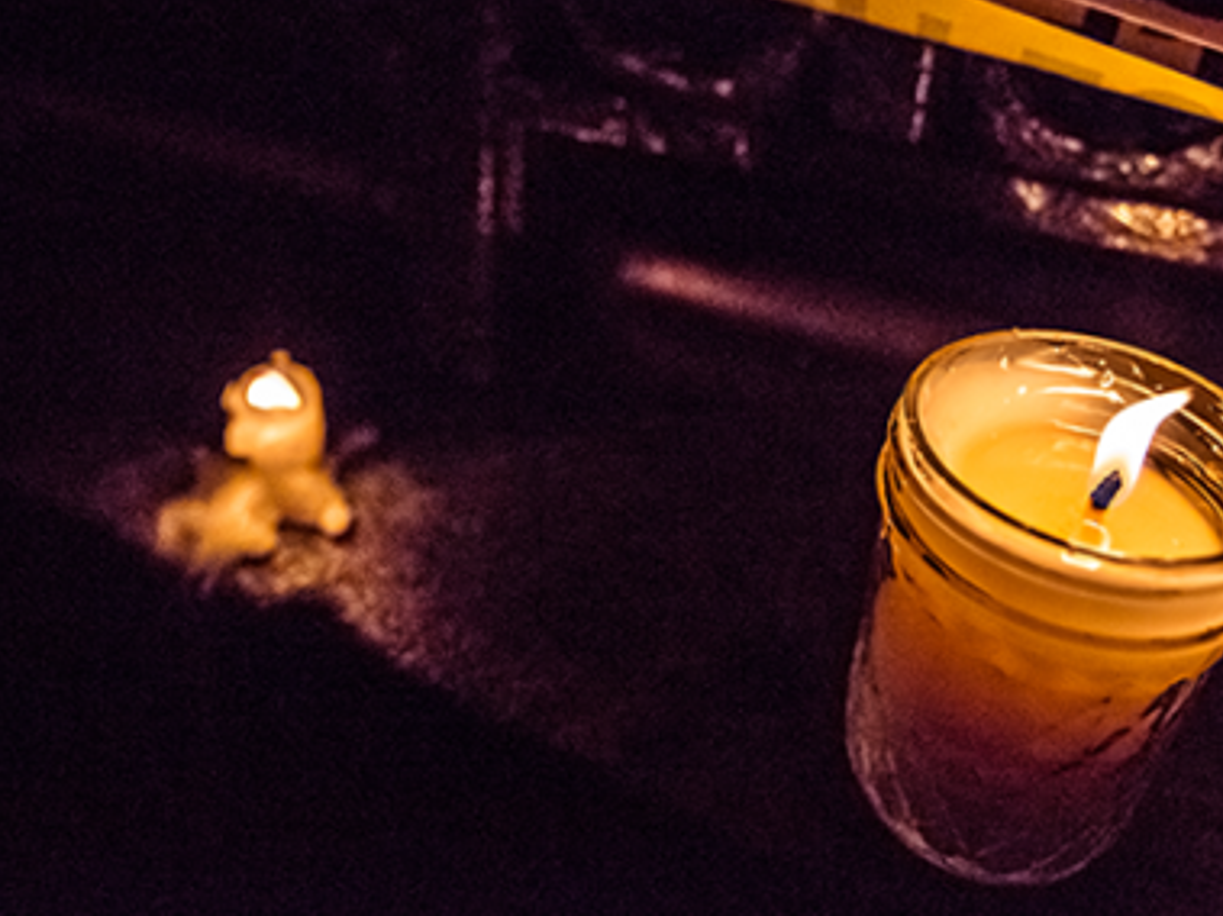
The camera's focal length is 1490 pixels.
Q: What's the depth of the candle flame @ 1127,446 in this frame?
A: 0.282 m
Q: What's the depth of the jar neck in this frame?
A: 0.257 m
Q: What's the depth of pixel 1082,169 in this frame?
A: 0.362 m
